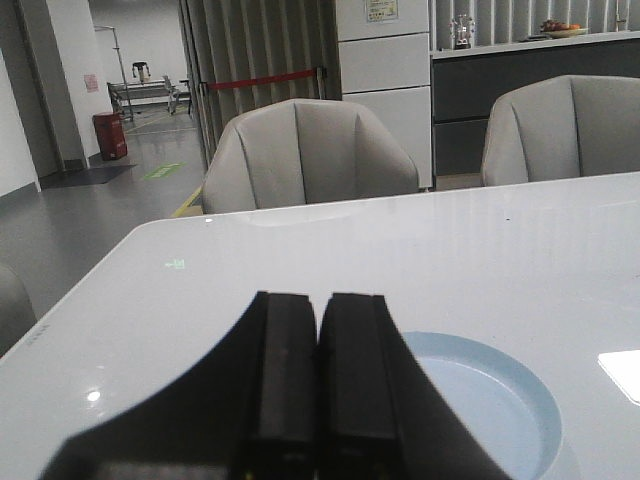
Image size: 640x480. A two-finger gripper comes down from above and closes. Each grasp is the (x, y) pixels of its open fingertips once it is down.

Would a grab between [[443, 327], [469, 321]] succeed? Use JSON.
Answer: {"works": false, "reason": "misses"}

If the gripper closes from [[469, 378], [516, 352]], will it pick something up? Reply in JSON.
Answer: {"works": true}

